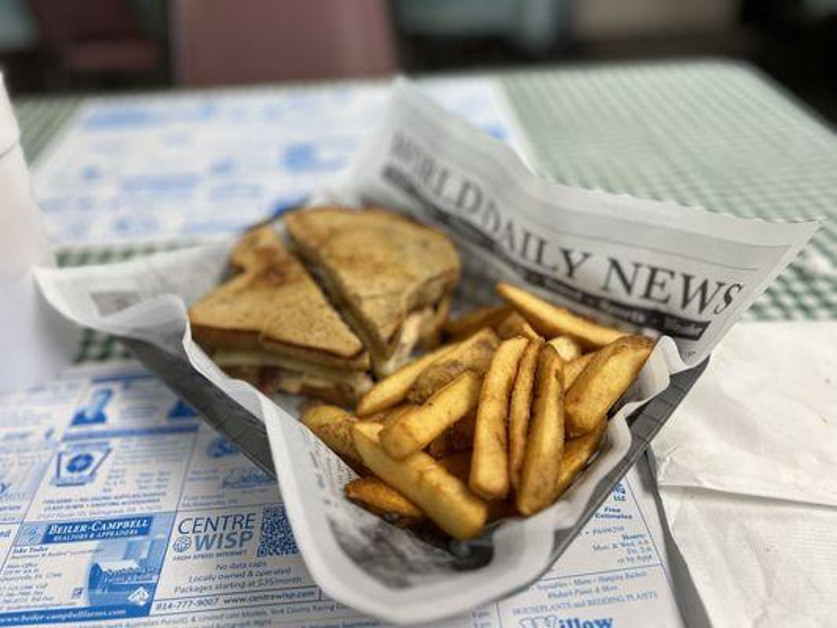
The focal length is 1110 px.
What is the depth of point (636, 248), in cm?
48.1
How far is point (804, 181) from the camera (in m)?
0.64
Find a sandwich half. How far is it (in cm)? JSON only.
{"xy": [280, 327], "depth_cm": 48.6}
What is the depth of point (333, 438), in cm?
42.8
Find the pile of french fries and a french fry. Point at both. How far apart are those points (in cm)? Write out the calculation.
Pile of french fries: at (484, 416), depth: about 39.9 cm
French fry: at (495, 423), depth: about 39.9 cm
Difference in the image plane: about 0.5 cm
Depth difference = 39.9 - 39.9 = 0.0 cm
Straight-line distance = sqrt(difference in the image plane^2 + depth difference^2) = sqrt(0.5^2 + 0.0^2) = 0.5 cm
